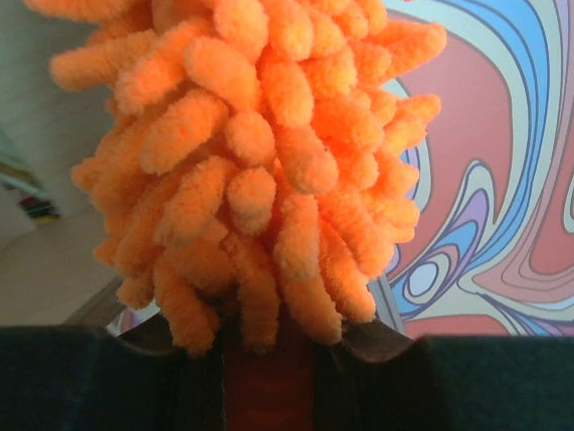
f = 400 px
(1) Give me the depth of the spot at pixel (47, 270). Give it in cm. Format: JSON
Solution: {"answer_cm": 17.1}
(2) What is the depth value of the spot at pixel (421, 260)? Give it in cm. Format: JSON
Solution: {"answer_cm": 61.1}
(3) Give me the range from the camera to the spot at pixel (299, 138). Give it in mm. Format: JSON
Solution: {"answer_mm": 77}
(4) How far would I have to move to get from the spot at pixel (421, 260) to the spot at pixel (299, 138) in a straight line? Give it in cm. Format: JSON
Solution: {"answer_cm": 57.7}
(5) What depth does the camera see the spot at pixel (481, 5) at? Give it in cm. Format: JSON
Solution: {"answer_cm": 45.4}
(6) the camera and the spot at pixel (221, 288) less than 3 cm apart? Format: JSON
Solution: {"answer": false}
